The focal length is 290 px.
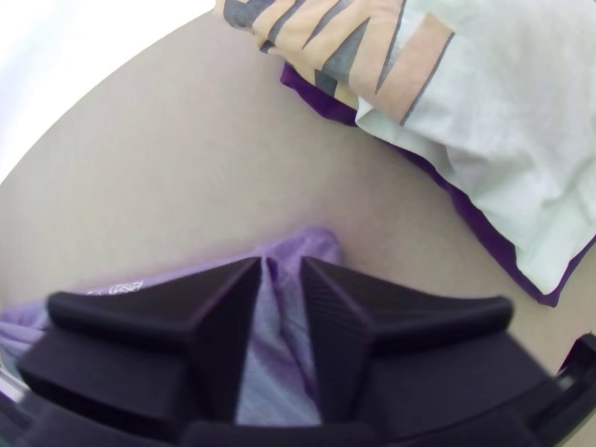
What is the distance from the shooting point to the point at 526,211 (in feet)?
0.384

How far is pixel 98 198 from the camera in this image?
0.230m

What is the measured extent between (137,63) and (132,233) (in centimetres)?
17.9

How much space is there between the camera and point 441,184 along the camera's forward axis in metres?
0.168

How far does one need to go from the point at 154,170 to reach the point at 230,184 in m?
0.076

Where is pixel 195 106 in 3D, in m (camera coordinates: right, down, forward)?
(-0.085, -0.096, 0.210)

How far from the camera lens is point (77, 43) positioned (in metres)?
0.226

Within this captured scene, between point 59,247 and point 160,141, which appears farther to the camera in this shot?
point 59,247

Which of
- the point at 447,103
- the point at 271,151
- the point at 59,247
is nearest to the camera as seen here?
the point at 447,103

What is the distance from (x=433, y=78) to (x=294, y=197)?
0.117 meters

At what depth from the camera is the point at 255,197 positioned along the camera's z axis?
197 mm

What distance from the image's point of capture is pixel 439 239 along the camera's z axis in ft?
0.562

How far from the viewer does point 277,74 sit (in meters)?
0.197

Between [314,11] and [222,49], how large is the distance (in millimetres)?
131

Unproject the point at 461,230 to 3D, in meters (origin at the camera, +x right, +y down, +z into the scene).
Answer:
(0.109, 0.008, 0.168)

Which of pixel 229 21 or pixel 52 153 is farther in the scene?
pixel 52 153

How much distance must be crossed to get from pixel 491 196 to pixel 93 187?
1.074ft

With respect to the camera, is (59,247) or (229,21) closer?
(229,21)

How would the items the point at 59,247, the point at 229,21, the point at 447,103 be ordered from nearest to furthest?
the point at 447,103 < the point at 229,21 < the point at 59,247

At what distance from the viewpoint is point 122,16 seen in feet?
0.738

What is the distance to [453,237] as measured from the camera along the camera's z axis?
0.556 ft

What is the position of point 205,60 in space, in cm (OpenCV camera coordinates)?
(-8.1, -14.3, 21.1)
